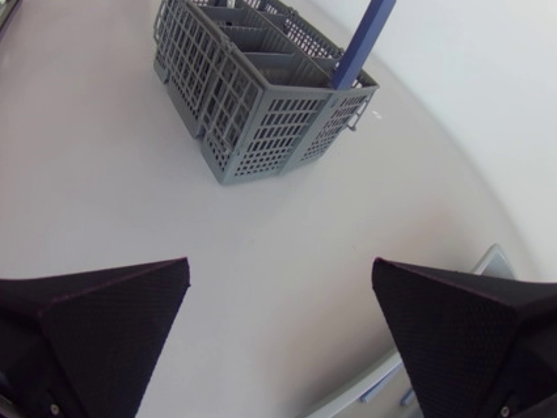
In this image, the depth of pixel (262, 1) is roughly 33.2 centimetres.
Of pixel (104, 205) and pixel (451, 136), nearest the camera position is pixel (104, 205).
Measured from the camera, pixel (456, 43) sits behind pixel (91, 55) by 25.8 centimetres.
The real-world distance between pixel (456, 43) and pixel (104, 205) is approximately 78.6 centimetres.
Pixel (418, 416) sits 19.9 centimetres from the camera.
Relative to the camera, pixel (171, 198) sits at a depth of 24.7 centimetres.
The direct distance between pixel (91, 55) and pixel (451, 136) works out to 76.5 centimetres.
